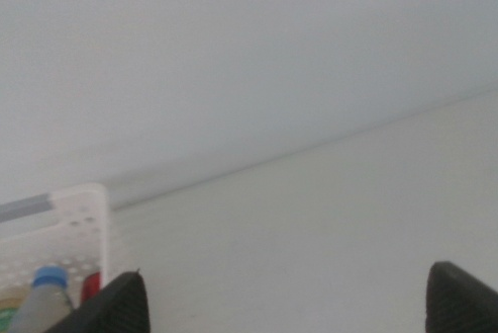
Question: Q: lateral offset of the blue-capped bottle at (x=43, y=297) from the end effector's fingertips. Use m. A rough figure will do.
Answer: left 0.23 metres

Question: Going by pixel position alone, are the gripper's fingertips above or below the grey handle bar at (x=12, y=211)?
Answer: below

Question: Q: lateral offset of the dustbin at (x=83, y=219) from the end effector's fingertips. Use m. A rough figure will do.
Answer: left 0.20 metres

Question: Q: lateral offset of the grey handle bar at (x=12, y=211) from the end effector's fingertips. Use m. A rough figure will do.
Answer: left 0.26 metres

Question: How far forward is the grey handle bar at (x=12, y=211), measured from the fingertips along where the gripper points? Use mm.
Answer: 310 millimetres

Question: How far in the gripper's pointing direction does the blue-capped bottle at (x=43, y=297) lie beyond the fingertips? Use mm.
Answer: 274 millimetres

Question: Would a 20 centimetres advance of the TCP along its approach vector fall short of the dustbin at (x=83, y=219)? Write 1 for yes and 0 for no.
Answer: 1

